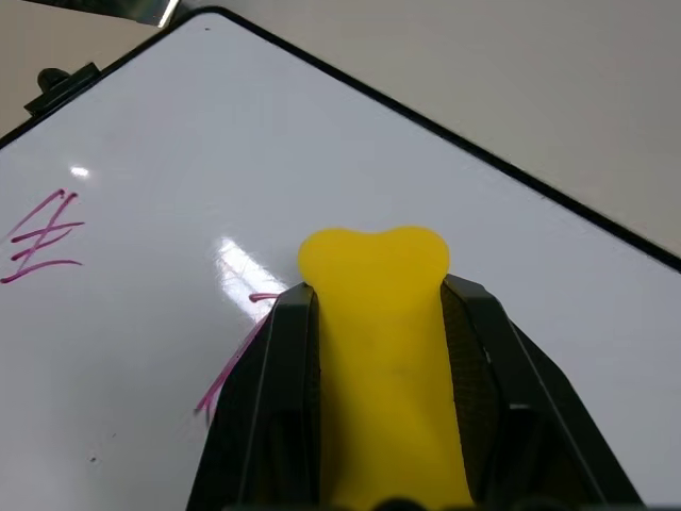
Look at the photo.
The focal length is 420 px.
depth at the eraser near (x=378, y=341) - 91 mm
the spot at (x=162, y=273) depth (from camera) - 129 mm
measured distance the spot at (x=380, y=259) to the eraser near (x=378, y=341) - 19 mm
line length the spot at (x=431, y=494) to the spot at (x=333, y=212) - 81 mm
the spot at (x=333, y=212) depth - 131 mm
